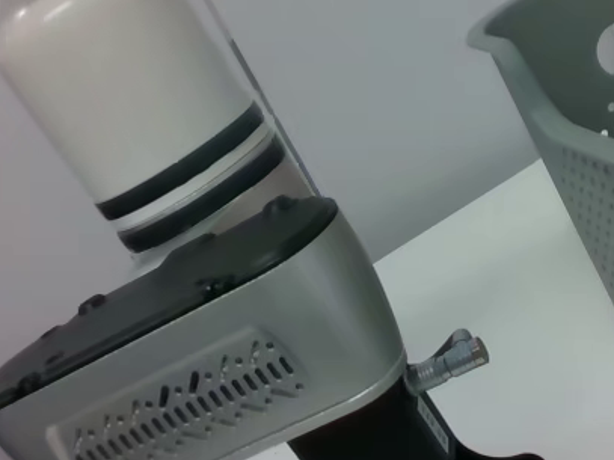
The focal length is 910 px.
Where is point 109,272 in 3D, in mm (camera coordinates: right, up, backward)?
(-171, -37, -814)

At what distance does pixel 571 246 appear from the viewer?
0.61m

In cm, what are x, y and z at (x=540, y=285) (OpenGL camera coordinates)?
(15.2, -3.6, -58.5)

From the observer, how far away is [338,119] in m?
0.80

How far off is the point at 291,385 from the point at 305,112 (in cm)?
58.3

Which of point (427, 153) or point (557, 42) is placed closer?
point (557, 42)

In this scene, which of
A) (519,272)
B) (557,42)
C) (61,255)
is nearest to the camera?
(557,42)

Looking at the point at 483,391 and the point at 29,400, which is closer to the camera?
the point at 29,400

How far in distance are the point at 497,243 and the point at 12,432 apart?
0.48 m

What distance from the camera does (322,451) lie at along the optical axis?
0.27m

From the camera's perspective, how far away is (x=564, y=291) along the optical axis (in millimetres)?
564

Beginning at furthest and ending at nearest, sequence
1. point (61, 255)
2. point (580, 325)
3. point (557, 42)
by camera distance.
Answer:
point (61, 255) → point (580, 325) → point (557, 42)

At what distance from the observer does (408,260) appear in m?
0.73

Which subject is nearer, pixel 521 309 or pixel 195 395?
pixel 195 395

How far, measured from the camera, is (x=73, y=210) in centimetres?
79.4

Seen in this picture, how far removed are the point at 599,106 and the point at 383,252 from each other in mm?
402

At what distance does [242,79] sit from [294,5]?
76 millimetres

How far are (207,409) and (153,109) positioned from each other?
0.09 meters

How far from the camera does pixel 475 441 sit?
482 mm

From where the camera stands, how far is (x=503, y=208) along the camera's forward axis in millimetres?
722

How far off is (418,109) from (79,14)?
1.895ft

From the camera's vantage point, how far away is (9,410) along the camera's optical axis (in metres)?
0.25

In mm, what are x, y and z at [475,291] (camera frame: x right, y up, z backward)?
(117, -43, -624)
